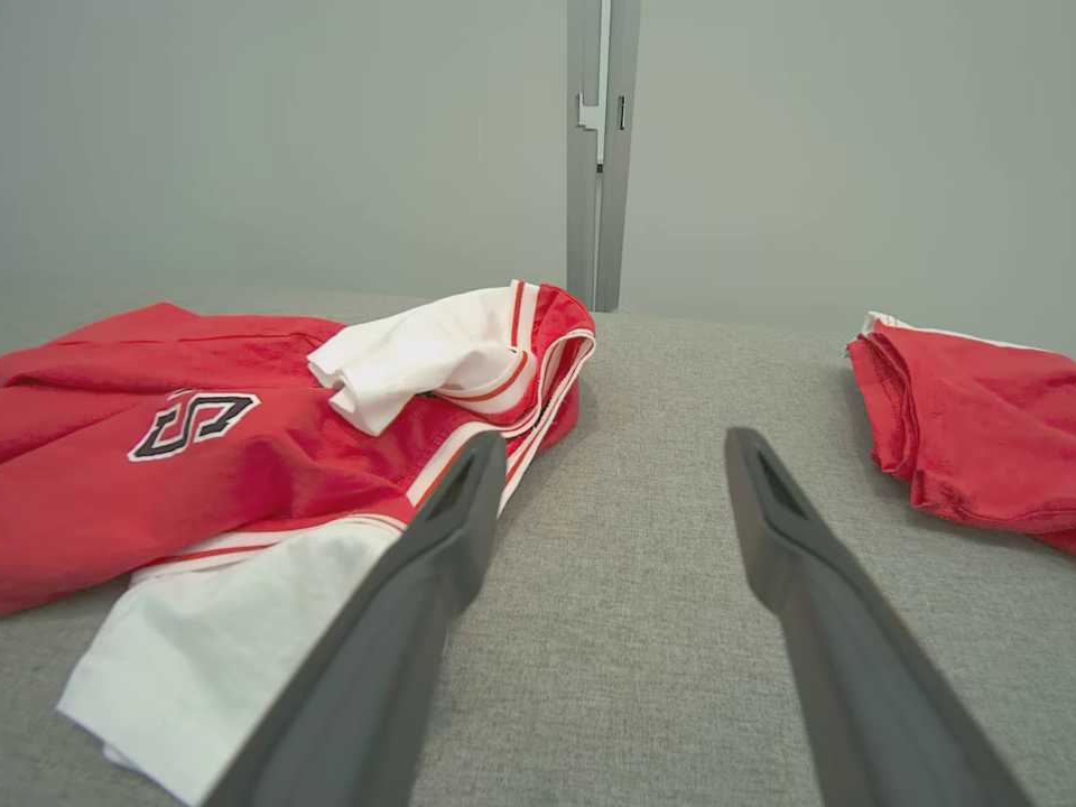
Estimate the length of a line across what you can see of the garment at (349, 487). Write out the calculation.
Real span ≈ 27.0 cm
Endpoints: (103, 740), (546, 286)
Apparent span = √((546 - 103)² + (740 - 286)²) = 634 px
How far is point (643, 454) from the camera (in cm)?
29.1
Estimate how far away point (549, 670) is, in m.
0.194
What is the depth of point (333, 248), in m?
0.769
